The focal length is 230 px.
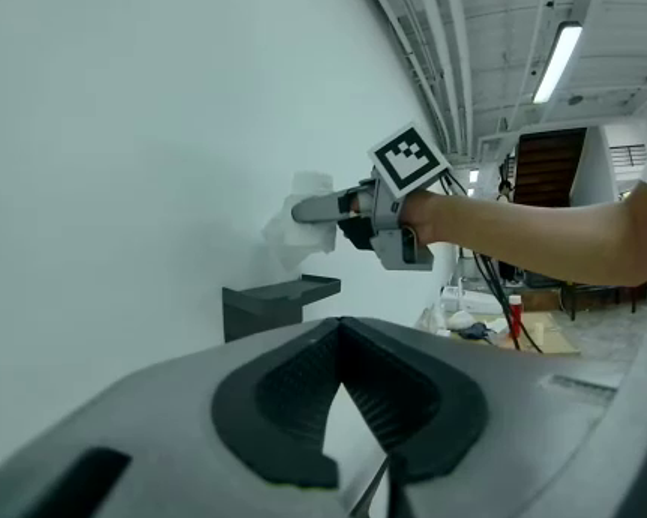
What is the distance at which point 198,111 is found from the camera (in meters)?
0.246

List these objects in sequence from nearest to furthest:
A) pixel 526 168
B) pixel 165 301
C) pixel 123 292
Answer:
pixel 123 292 → pixel 165 301 → pixel 526 168

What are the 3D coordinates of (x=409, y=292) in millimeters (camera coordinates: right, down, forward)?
(460, 189, 1201)

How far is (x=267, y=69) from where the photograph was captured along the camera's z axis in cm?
33.2

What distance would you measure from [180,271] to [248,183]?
16.4 centimetres

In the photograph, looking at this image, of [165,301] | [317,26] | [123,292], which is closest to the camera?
[123,292]

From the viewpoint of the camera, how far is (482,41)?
3.915 feet

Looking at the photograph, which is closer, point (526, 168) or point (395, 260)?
point (395, 260)

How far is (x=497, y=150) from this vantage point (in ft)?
10.890

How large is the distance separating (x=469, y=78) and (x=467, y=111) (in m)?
0.641

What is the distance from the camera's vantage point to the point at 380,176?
8.79 inches

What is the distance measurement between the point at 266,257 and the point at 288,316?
112 mm

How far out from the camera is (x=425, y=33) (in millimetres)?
1188

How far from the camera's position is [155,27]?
0.159 m

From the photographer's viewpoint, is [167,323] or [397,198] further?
[167,323]

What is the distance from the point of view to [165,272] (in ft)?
0.796

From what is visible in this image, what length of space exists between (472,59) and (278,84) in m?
2.532

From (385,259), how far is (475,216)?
0.368 feet

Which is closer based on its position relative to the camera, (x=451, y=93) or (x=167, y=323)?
(x=167, y=323)

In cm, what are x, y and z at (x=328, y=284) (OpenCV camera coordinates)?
(0.7, 4.1, 36.5)

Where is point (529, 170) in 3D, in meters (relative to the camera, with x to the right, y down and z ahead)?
(3.870, -1.471, 3.110)

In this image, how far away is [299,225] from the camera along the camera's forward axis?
0.296 metres

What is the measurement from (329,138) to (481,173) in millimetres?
5824
